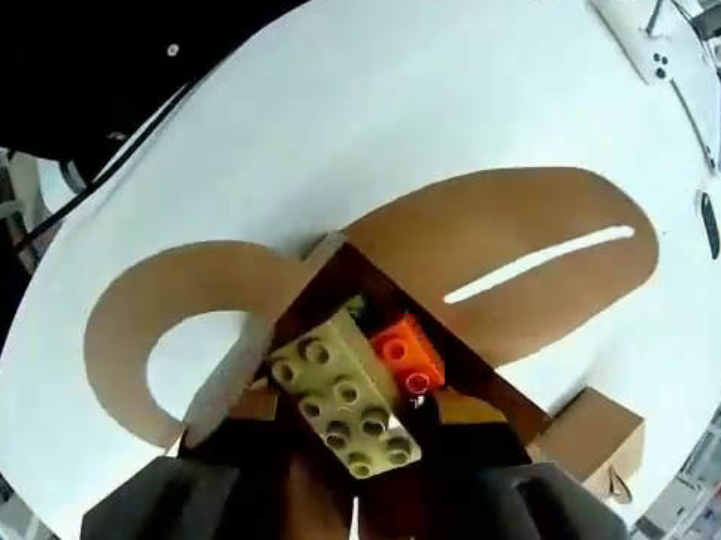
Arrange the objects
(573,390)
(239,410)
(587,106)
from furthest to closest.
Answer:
1. (573,390)
2. (587,106)
3. (239,410)

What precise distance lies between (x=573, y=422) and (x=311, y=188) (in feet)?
0.98

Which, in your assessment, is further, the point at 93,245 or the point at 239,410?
the point at 93,245

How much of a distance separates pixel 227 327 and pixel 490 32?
30.7 cm

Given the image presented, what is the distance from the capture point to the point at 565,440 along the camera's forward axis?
0.673 feet

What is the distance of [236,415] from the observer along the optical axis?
8.5 cm

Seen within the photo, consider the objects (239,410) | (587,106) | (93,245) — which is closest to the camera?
(239,410)

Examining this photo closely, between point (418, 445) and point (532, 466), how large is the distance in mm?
43

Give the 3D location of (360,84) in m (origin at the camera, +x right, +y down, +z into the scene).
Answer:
(0.000, -0.125, 0.186)

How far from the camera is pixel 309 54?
18.0 centimetres

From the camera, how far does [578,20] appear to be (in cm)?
19.5

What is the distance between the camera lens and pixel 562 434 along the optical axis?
0.21m

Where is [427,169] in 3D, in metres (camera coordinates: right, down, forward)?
(0.045, -0.066, 0.198)

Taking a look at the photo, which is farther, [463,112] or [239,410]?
[463,112]

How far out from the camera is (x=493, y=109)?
0.20 metres

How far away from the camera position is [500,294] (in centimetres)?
21.0

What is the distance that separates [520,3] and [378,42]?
0.543 feet

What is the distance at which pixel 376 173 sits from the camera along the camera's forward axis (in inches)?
7.66

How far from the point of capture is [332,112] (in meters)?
0.19

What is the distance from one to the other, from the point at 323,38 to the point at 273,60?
3.9 centimetres

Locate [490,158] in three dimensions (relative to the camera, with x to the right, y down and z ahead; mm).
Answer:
(93, -78, 201)

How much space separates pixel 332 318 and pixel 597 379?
303 mm

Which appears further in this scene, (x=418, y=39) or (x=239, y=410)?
(x=418, y=39)
